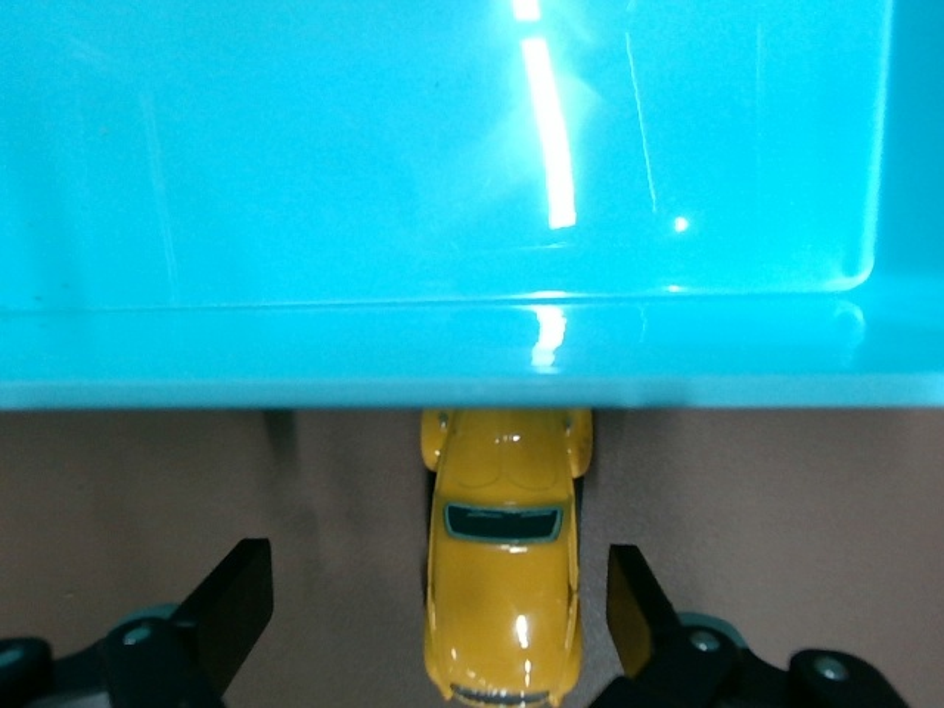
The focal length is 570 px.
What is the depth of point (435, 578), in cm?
15.6
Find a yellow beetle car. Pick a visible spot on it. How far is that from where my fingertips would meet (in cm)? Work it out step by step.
Where the fingertips would meet: at (440, 576), depth ~ 16.4 cm
Yellow beetle car: at (503, 645), depth ~ 14.7 cm
Ahead = object depth - fingertip depth = 14.7 - 16.4 = -1.7 cm
Right of the fingertips ~ 1.7 cm
Down from the fingertips ~ 1.1 cm
Distance = sqrt(ahead**2 + right**2 + down**2) = sqrt((-1.7)**2 + 1.7**2 + 1.1**2) = 2.6 cm
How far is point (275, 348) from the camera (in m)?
0.16
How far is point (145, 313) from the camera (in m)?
0.18
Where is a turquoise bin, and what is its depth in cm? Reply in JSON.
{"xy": [283, 202], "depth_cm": 17.0}
